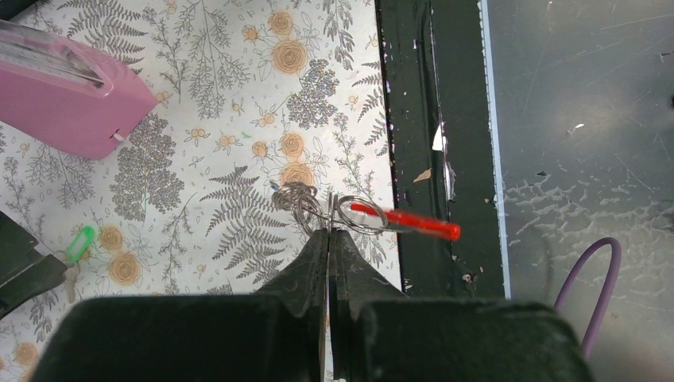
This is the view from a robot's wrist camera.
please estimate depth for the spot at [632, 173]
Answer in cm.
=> 41.1
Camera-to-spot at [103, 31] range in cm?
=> 40.9
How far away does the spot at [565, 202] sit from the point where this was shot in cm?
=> 41.1
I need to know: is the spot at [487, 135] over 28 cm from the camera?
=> Yep.
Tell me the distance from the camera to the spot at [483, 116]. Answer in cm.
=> 40.8
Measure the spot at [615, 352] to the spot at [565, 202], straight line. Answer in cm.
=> 19.5
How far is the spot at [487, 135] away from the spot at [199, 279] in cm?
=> 38.9
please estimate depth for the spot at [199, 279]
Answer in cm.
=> 41.5
